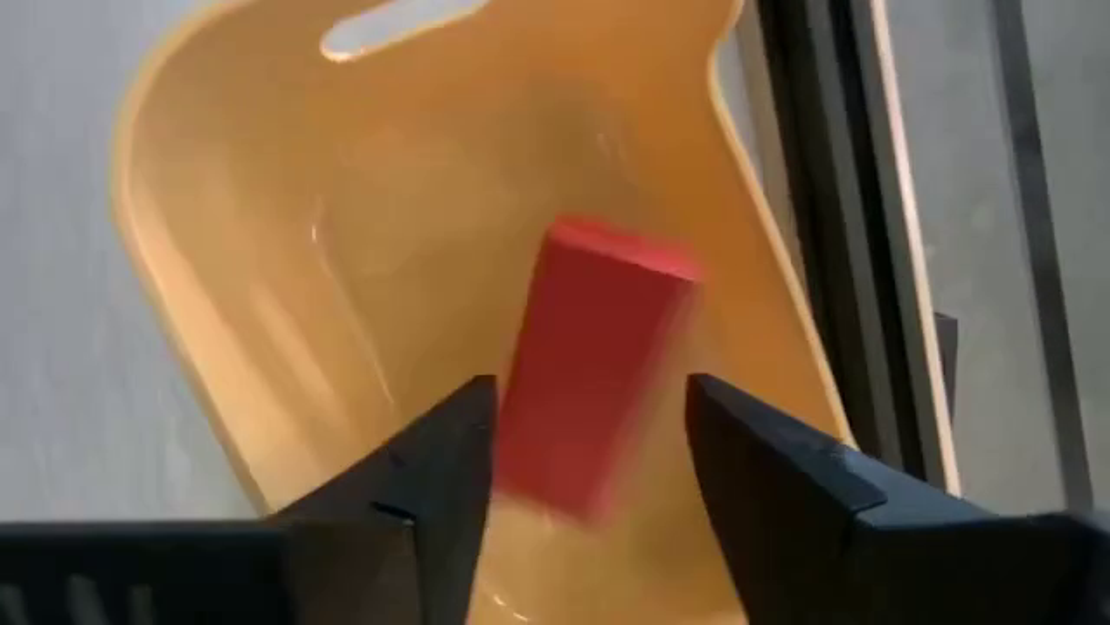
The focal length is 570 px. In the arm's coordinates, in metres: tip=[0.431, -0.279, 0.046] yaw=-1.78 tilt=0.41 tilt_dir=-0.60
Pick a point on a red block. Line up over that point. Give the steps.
Red block: at (597, 339)
Going straight down, the gripper lands at: (596, 397)
Gap right in the image ≈ -0.001 m
Gap up in the image ≈ 0.012 m
Image right, in the arm's axes = (cos(yaw), sin(yaw)) = (cos(-1.78), sin(-1.78)) = (-0.208, -0.978)
Image up, in the arm's axes = (-sin(yaw), cos(yaw)) = (0.978, -0.208)
Move = gap right × image right + gap up × image up = -0.001 × (-0.208, -0.978) + 0.012 × (0.978, -0.208) = (0.012, -0.002) m
Target = tip + move = (0.431, -0.279) + (0.012, -0.002) = (0.443, -0.281) m
Distance to move = √(0.012² + (-0.002)²) = 0.012 m
Lined up already (within 0.02 m)? 0.012 < 0.02, so yes
